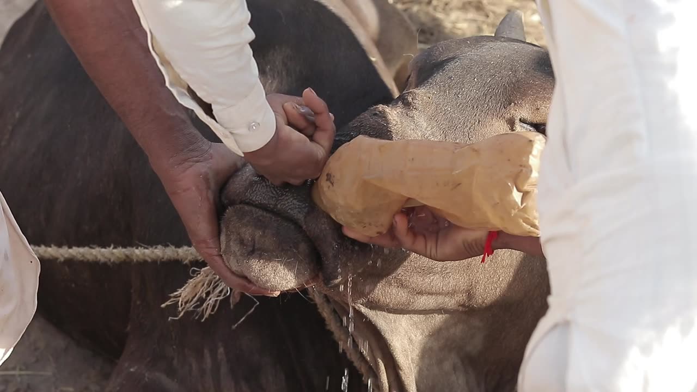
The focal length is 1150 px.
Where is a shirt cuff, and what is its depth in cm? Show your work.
Location: (249, 121)
Edge pixels: (245, 152), (256, 83)
Span in the image = sqrt((256 - 245)^2 + (152 - 83)^2) = 70 px
True span: about 8.3 cm
Depth = focal length * true span / span in the image = 1150 * 8.3 / 70 = 136.4 cm
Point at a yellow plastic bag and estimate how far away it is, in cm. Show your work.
Location: (435, 182)
Edge pixels: (314, 184), (536, 180)
Span in the image = sqrt((536 - 314)^2 + (184 - 180)^2) = 222 px
True span: about 27.4 cm
Depth = focal length * true span / span in the image = 1150 * 27.4 / 222 = 141.9 cm
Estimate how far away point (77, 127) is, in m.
2.10
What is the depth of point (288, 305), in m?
1.80
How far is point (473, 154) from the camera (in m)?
1.39
